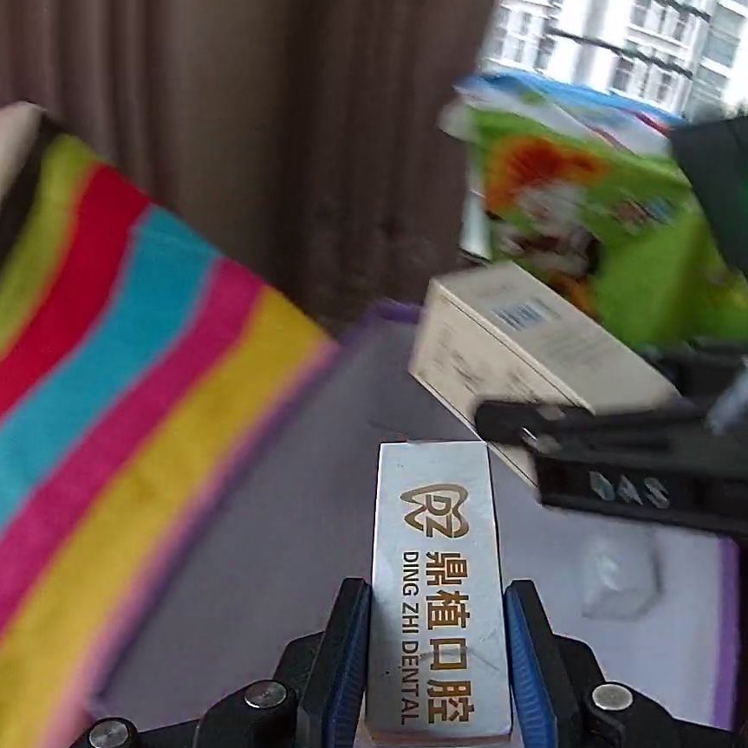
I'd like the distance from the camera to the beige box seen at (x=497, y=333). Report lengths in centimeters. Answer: The beige box seen at (x=497, y=333) appears at a camera distance of 17.5cm.
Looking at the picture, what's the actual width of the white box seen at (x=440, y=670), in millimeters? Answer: Width-wise, the white box seen at (x=440, y=670) comes in at 28mm.
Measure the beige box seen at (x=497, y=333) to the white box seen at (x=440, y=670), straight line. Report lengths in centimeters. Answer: The distance from the beige box seen at (x=497, y=333) to the white box seen at (x=440, y=670) is 11.2cm.
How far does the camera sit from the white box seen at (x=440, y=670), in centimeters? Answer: Looking through the camera, the white box seen at (x=440, y=670) is about 10.4cm away.
